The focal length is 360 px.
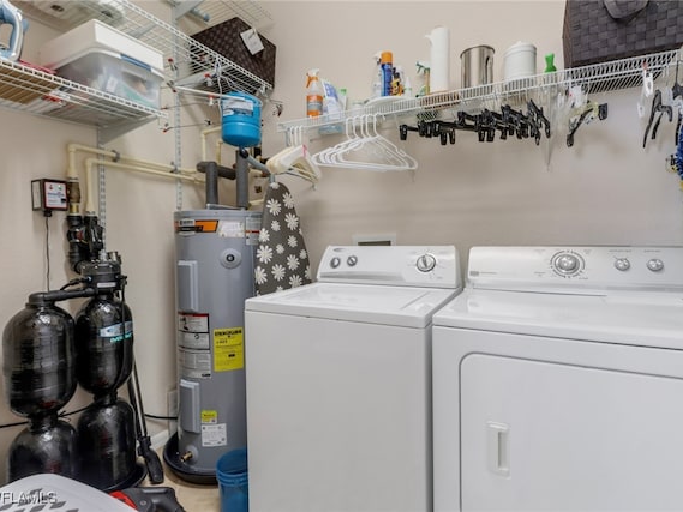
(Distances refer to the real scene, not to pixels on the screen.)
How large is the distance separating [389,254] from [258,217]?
2.27 feet

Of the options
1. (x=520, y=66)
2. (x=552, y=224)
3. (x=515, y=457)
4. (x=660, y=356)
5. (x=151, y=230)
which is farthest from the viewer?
(x=151, y=230)

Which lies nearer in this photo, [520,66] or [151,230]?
[520,66]

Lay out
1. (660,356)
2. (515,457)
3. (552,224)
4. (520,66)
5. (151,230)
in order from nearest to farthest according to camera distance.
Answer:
1. (660,356)
2. (515,457)
3. (520,66)
4. (552,224)
5. (151,230)

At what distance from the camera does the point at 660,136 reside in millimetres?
1388

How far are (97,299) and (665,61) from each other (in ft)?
7.54

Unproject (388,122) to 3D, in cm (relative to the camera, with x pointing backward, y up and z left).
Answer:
(-183, 69, -24)

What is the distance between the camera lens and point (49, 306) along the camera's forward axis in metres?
1.39

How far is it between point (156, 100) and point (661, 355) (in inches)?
78.1

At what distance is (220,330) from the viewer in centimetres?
176

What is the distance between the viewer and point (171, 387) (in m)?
2.12

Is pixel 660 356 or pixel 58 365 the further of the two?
pixel 58 365

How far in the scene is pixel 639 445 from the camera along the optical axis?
78cm

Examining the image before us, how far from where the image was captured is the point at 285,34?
2270mm

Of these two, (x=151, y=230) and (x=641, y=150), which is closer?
(x=641, y=150)

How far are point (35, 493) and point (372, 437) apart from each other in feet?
3.56

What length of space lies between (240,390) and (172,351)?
618 mm

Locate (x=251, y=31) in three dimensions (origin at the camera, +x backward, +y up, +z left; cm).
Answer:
(-205, 127, 50)

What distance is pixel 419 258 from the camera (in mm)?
1560

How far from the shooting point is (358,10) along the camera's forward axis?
79.3 inches

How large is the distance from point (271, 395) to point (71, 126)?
1513mm

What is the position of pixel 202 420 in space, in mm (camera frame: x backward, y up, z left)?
(-1752, -792, 666)

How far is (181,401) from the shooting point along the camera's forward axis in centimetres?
180
